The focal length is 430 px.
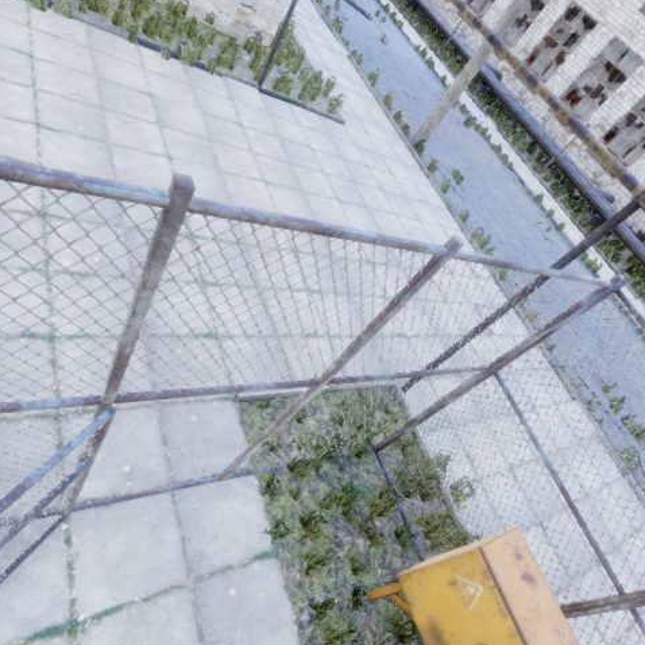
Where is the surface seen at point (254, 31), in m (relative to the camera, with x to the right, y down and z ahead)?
(-2.01, -8.72, 13.42)

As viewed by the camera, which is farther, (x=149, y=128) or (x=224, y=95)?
(x=224, y=95)

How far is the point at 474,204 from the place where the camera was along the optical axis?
619 inches

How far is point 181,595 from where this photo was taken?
423 cm

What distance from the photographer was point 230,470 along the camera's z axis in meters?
4.81

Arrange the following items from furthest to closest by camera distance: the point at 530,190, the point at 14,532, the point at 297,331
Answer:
the point at 530,190
the point at 297,331
the point at 14,532

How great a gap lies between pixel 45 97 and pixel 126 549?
7.36 m

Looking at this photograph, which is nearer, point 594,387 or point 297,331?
point 297,331

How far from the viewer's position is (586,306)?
4.14 meters

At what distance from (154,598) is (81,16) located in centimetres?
1104

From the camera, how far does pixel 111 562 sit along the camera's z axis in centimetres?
413

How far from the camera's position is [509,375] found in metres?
9.82

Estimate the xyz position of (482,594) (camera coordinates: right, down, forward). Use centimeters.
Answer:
(145, 247, 376)

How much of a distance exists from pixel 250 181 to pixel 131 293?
418cm

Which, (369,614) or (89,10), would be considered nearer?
(369,614)

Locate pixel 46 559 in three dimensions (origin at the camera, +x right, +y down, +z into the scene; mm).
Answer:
(-2467, 2130, 3928)

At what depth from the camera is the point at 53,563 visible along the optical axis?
3.93 metres

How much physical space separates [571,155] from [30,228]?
32173mm

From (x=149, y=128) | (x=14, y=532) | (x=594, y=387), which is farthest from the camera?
(x=594, y=387)

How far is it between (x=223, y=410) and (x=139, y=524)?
164 cm

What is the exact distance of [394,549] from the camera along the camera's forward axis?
18.6ft

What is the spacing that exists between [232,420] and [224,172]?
547 cm

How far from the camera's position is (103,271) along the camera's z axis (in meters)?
6.07
